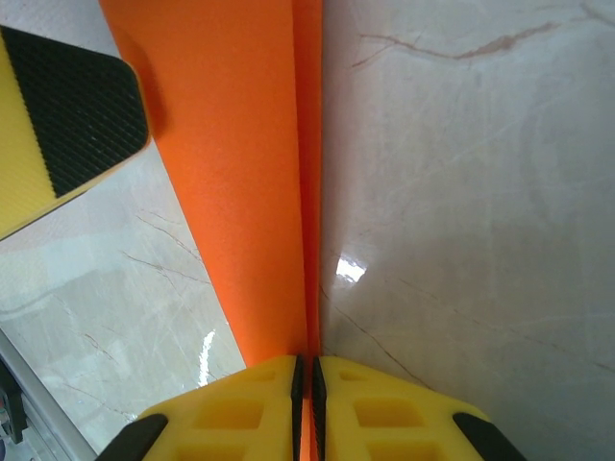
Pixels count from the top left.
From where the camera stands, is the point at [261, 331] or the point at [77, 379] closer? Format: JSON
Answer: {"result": "point at [261, 331]"}
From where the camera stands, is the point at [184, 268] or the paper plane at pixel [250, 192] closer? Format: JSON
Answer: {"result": "paper plane at pixel [250, 192]"}
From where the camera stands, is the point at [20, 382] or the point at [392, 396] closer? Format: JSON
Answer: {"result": "point at [392, 396]"}
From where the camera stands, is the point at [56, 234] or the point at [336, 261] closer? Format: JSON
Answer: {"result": "point at [336, 261]"}
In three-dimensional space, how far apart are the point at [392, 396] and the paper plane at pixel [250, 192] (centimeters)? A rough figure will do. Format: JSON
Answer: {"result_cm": 5}
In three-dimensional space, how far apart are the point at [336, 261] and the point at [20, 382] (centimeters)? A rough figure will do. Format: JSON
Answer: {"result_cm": 36}
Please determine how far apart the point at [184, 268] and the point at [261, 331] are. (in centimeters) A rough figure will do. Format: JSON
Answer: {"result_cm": 4}
